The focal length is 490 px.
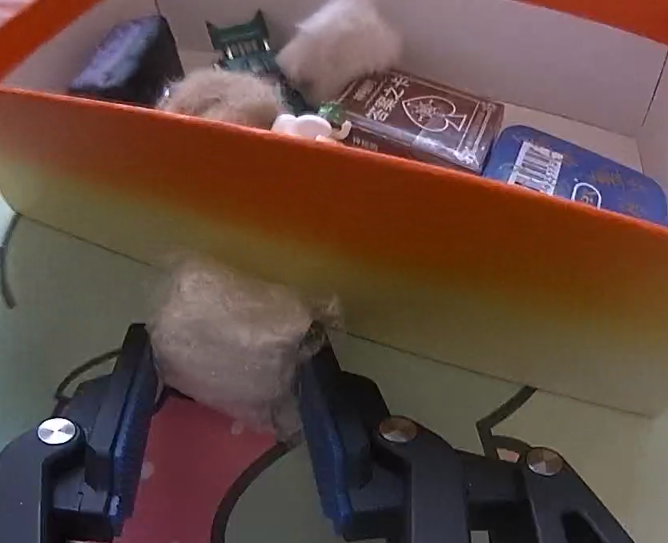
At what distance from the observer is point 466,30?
0.17 metres

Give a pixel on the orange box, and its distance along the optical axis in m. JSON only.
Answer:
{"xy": [385, 219], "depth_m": 0.098}

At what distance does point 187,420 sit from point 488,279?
0.08m

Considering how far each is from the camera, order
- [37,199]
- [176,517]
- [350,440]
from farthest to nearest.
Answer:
[37,199] → [176,517] → [350,440]

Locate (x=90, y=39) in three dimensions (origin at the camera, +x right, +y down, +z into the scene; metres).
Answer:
(-0.097, -0.094, 0.167)

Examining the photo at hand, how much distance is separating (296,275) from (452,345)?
4.5cm

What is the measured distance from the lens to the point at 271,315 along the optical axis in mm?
108

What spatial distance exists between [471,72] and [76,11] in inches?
6.41

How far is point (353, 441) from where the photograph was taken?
8.2 centimetres

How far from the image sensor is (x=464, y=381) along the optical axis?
13.1 centimetres

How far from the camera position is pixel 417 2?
0.17m

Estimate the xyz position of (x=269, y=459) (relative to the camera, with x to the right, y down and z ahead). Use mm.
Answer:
(-14, 48, 119)

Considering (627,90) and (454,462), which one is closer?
(454,462)

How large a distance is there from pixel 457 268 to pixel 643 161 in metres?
0.13

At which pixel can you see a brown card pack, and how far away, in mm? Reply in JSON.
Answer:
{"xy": [425, 126], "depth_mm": 154}

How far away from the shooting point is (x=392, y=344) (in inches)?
5.44

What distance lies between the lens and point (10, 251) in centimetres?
15.6

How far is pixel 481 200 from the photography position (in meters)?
0.08

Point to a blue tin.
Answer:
(577, 178)

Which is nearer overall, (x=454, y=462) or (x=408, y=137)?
(x=454, y=462)
